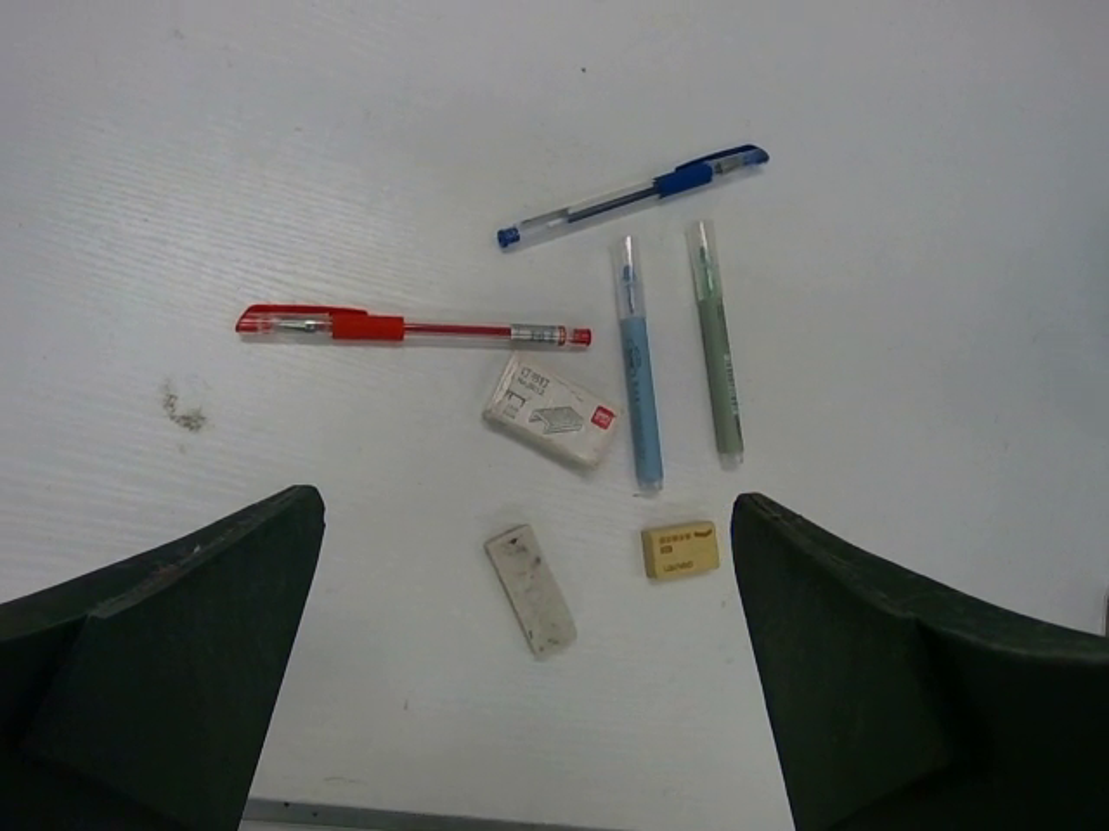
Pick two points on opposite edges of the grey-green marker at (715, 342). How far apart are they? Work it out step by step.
Real size ≈ 12.1 cm
Edge pixels: (698, 222), (733, 463)
Apparent size = √((733 - 698)² + (463 - 222)²) = 244 px
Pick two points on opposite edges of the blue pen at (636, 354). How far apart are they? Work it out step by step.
Real size ≈ 12.1 cm
Edge pixels: (623, 240), (652, 493)
Apparent size = √((652 - 623)² + (493 - 240)²) = 255 px
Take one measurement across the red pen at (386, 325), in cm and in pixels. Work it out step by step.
Real size ≈ 14.6 cm
Edge pixels: (240, 318), (589, 337)
Apparent size = √((589 - 240)² + (337 - 318)²) = 350 px
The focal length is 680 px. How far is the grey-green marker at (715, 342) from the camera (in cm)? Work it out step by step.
Distance = focal length · real size / apparent size = 680 · 12.1 / 244 = 33.7 cm
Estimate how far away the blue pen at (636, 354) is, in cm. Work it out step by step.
Distance = focal length · real size / apparent size = 680 · 12.1 / 255 = 32.3 cm
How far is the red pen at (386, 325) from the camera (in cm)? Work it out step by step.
Distance = focal length · real size / apparent size = 680 · 14.6 / 350 = 28.4 cm
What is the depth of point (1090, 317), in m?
0.406
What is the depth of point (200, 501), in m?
0.262
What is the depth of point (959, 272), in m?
0.380
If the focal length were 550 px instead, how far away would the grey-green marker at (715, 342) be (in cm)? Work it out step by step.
Distance = focal length · real size / apparent size = 550 · 12.1 / 244 = 27.3 cm
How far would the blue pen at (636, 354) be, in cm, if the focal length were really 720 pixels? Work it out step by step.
Distance = focal length · real size / apparent size = 720 · 12.1 / 255 = 34.2 cm
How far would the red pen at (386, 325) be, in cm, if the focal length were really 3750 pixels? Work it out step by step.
Distance = focal length · real size / apparent size = 3750 · 14.6 / 350 = 156.4 cm
